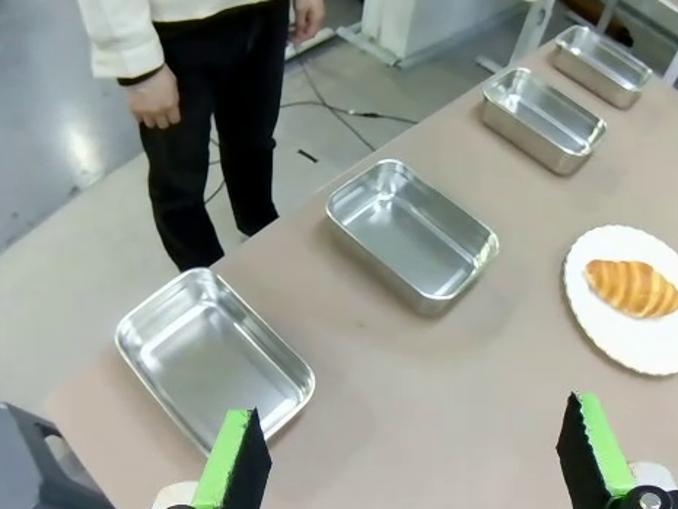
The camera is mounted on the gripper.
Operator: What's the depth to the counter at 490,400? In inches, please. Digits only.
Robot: 20.8
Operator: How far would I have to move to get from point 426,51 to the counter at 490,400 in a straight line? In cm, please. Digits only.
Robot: 214.6
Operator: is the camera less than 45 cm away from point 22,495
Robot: no
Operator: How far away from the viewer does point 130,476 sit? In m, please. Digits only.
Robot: 0.455
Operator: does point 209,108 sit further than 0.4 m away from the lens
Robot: yes
